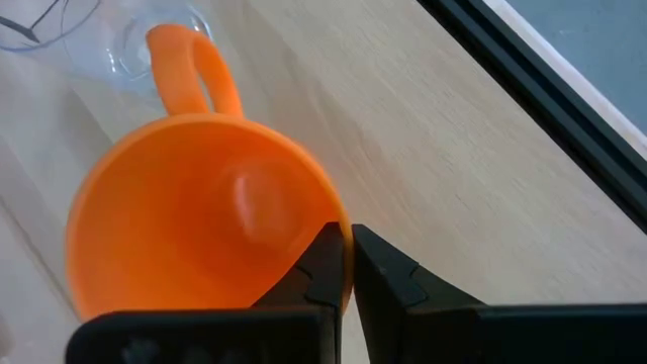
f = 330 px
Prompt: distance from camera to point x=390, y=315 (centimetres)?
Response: 6.9 cm

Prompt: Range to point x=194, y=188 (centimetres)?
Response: 13.2 cm

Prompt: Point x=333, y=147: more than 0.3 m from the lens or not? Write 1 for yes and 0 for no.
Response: 0

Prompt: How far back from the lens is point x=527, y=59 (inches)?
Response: 7.8 in

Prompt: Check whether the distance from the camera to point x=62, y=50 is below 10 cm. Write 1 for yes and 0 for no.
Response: 0

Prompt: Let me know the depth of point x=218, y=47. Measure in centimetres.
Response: 20.0 cm

